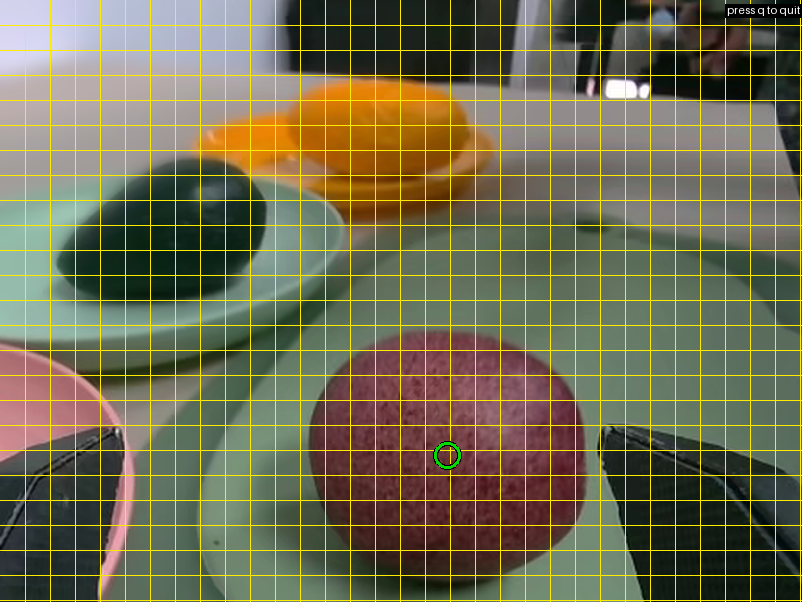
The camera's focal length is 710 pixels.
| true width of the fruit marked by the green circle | 6cm |
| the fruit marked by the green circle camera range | 14cm |
